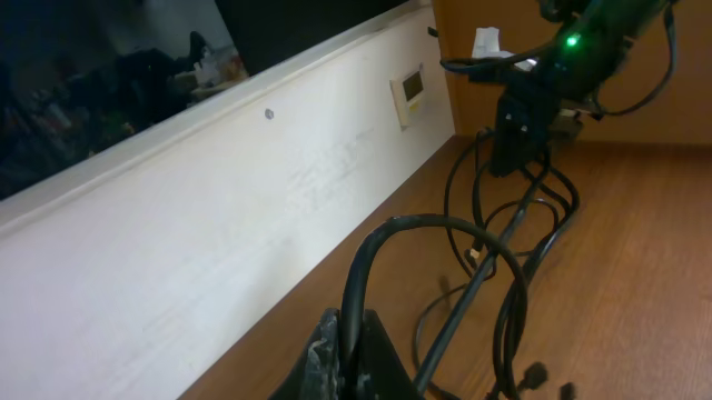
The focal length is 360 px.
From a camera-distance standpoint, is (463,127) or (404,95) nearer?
(404,95)

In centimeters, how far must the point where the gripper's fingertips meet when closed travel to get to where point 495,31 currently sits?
36.8

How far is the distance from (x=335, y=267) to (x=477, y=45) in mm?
522

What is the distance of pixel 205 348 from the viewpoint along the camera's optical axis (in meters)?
0.62

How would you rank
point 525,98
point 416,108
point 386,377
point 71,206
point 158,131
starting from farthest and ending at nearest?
point 416,108, point 158,131, point 71,206, point 525,98, point 386,377

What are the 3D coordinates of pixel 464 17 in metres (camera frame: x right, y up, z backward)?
(0.275, 0.470, -0.916)

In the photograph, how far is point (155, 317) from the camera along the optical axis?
0.55 metres

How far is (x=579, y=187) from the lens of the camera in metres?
0.74

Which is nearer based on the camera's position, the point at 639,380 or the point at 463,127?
the point at 639,380

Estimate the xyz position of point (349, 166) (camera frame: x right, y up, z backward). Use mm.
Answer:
(-15, 78, -811)

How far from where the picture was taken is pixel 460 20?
3.043 feet

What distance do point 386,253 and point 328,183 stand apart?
19.2cm

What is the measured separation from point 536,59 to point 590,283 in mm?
389

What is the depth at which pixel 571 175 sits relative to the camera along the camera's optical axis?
30.86 inches

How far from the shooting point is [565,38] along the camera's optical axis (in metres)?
0.30

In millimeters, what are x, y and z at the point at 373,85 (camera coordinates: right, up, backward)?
(38, 265, -823)

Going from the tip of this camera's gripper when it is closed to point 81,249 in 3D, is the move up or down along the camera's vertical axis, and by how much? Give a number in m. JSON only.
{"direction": "down", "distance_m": 0.030}

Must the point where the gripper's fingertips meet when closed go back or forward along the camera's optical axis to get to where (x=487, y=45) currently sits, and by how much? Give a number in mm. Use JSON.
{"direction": "forward", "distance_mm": 271}

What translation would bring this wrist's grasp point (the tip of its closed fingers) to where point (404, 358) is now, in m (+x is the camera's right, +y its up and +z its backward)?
(0.073, -0.203, -0.445)

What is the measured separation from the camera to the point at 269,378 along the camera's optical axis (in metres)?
0.58

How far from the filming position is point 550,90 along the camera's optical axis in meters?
0.31

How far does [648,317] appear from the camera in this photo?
1.580 ft

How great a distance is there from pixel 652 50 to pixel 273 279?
34.52 inches

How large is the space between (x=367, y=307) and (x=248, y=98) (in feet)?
1.38

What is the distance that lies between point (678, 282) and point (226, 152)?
0.71 metres

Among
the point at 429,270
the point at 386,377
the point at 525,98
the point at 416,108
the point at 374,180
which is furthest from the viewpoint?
the point at 416,108
